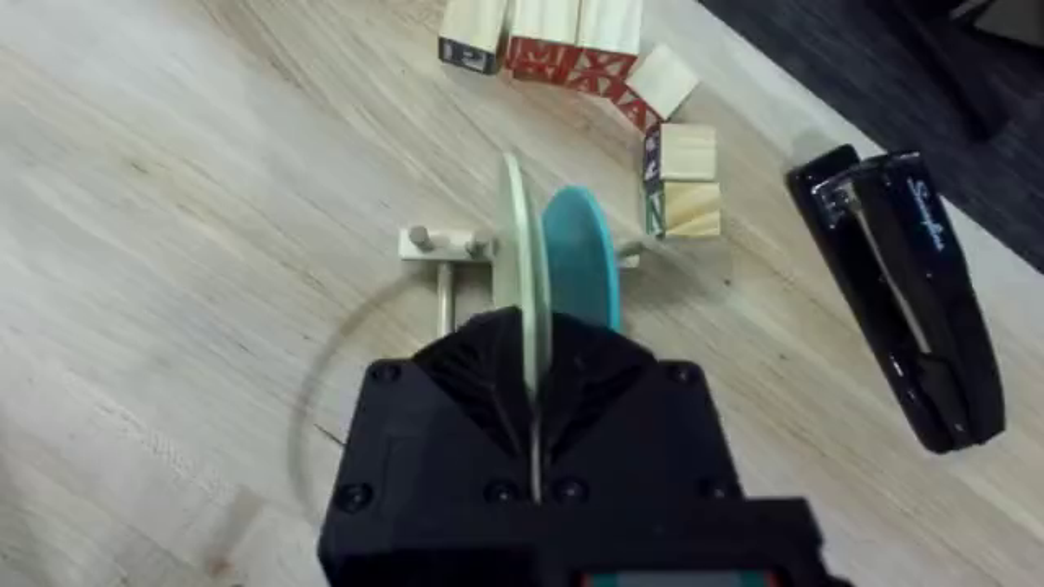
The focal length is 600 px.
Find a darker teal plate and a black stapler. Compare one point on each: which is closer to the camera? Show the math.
Darker teal plate: pixel (581, 268), depth ≈ 23.9 cm
Black stapler: pixel (906, 294), depth ≈ 31.3 cm
Compare the depths: 23.9 < 31.3
Answer: darker teal plate
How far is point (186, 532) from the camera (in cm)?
30.0
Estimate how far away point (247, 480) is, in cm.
30.4
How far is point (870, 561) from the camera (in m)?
0.344
